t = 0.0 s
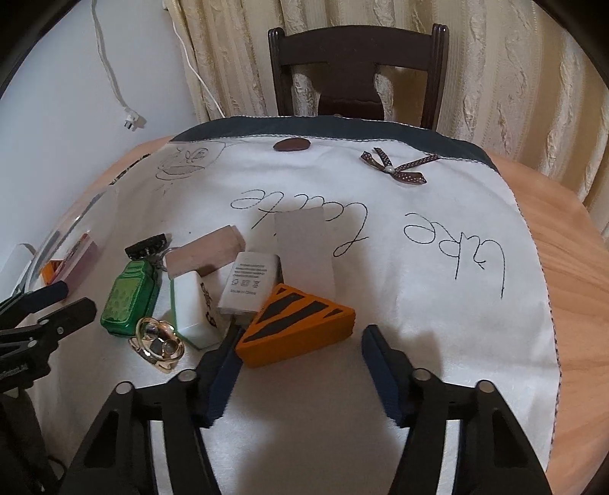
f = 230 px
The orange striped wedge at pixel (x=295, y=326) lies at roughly 10.1 cm from the camera.
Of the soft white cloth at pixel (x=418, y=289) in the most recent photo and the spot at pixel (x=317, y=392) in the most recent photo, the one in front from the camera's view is the spot at pixel (x=317, y=392) in the most recent photo.
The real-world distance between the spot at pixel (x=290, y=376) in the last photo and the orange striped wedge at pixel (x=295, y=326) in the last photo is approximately 3.3 cm.
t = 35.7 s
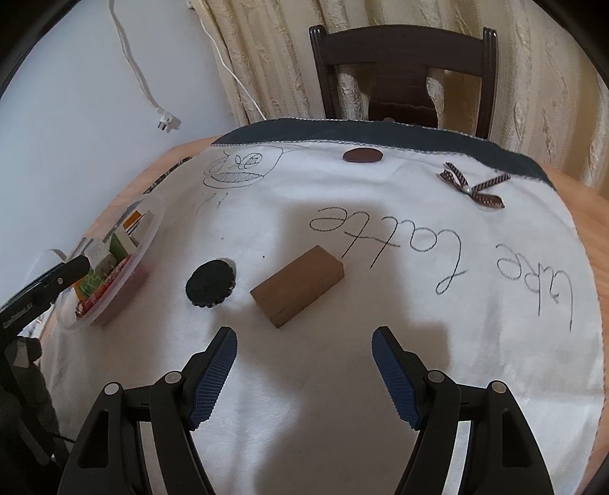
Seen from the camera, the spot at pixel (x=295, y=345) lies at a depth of 13.6 cm.
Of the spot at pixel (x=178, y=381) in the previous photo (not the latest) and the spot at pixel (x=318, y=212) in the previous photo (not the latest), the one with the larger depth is the spot at pixel (x=318, y=212) in the previous photo (not the latest).
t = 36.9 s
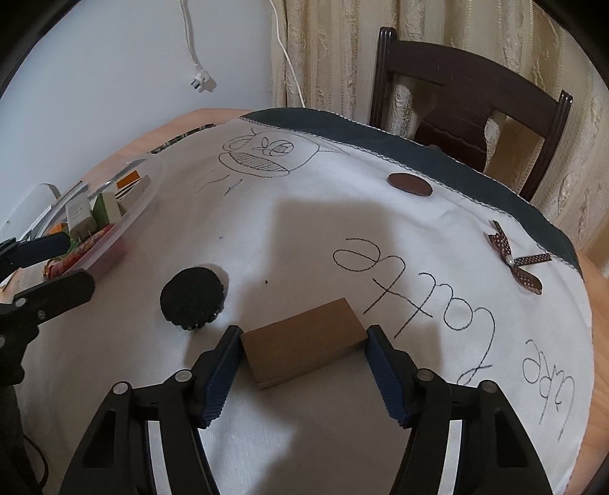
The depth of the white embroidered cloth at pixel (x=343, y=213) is 18.3 cm.
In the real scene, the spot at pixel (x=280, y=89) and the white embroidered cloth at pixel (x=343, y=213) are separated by 64.3 cm, point to point.
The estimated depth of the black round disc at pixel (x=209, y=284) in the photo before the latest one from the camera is 16.9 cm.
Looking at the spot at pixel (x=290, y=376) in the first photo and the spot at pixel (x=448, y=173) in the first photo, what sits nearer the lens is the spot at pixel (x=290, y=376) in the first photo.
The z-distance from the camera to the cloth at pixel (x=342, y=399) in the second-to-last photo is 11.1 cm.
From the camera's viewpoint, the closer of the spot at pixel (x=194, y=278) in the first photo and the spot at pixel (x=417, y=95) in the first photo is the spot at pixel (x=194, y=278) in the first photo.
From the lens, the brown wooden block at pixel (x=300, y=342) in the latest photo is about 10.9 cm away.
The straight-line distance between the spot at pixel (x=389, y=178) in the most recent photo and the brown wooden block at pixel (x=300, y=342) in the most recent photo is 17.6 cm.
